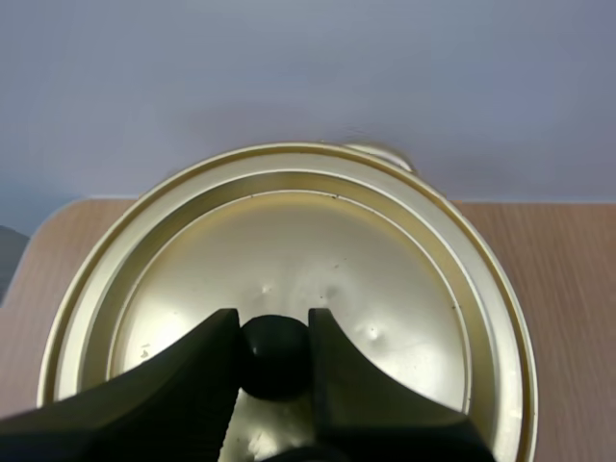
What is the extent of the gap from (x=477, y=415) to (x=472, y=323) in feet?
0.101

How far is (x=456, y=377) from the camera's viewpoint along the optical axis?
0.428 ft

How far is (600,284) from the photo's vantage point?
0.214 meters

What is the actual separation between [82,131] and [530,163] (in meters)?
0.255

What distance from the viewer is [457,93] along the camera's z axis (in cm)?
16.4

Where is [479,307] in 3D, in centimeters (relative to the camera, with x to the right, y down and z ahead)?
(5.8, 2.7, 13.1)

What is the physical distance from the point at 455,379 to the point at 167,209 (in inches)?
4.89

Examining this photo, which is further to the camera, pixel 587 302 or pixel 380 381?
pixel 587 302

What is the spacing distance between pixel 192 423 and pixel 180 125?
16.5 cm

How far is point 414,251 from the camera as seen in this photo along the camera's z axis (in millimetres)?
146

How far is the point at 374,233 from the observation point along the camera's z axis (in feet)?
0.489

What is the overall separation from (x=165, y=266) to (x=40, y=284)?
0.195m

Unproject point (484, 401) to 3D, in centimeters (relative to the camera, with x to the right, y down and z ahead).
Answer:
(5.8, 5.9, 12.7)

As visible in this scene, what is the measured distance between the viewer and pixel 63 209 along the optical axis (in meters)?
0.302

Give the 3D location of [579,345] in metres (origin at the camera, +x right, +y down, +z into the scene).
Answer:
(0.146, 0.063, 0.204)

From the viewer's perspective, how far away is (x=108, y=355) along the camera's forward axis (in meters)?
0.139

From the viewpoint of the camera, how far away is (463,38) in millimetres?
138

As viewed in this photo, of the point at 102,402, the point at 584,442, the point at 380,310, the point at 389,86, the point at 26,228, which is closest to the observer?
the point at 102,402

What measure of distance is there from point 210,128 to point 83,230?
0.527 ft

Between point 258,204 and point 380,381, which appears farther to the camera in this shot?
point 258,204

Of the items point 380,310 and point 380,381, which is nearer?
point 380,381

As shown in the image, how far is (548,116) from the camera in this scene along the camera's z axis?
17.2 cm

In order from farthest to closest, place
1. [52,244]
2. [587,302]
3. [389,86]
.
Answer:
1. [52,244]
2. [587,302]
3. [389,86]
